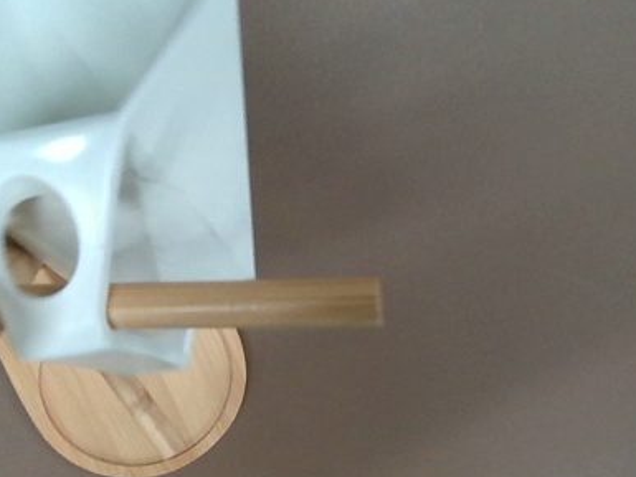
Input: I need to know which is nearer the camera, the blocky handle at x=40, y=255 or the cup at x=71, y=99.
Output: The blocky handle
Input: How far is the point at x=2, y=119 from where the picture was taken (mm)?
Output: Approximately 152 millimeters
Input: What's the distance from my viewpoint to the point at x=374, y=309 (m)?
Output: Approximately 0.129 meters
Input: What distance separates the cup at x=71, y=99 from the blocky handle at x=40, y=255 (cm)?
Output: Approximately 5.2 centimeters
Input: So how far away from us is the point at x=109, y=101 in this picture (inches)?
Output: Approximately 6.7 inches
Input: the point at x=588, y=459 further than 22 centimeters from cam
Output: Yes
